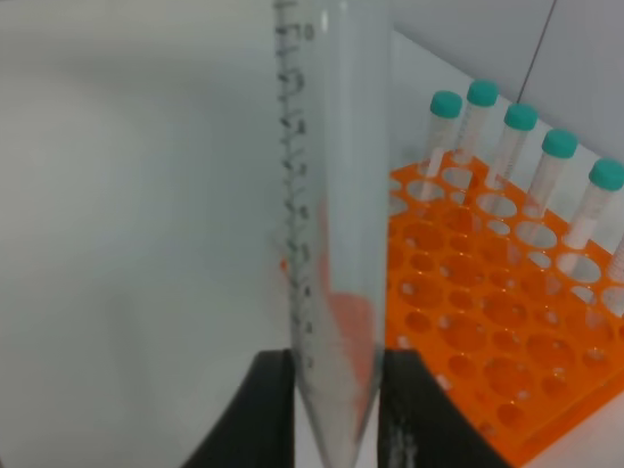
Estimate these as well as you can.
Prompt: nearer the camera? the surface at 491,114 or the surface at 246,338
Response: The surface at 246,338

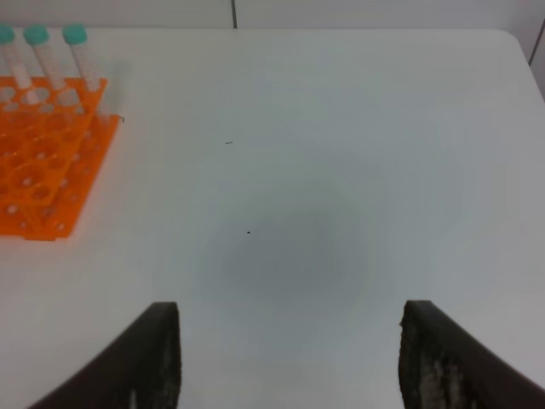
Prompt: nearer the camera? the surface at 11,354 or the surface at 496,24
Response: The surface at 11,354

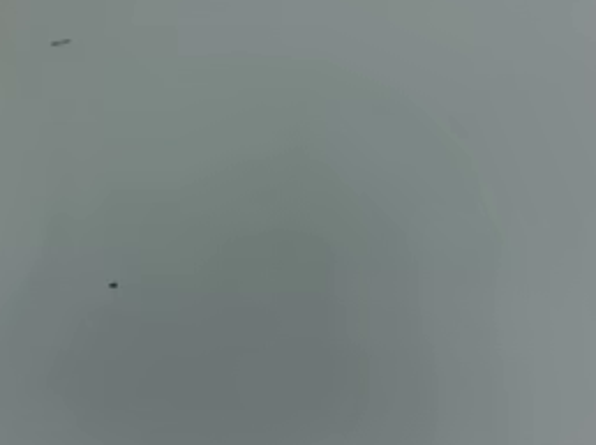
Prompt: nearer the camera? the surface at 472,47 or the surface at 197,305
Response: The surface at 197,305

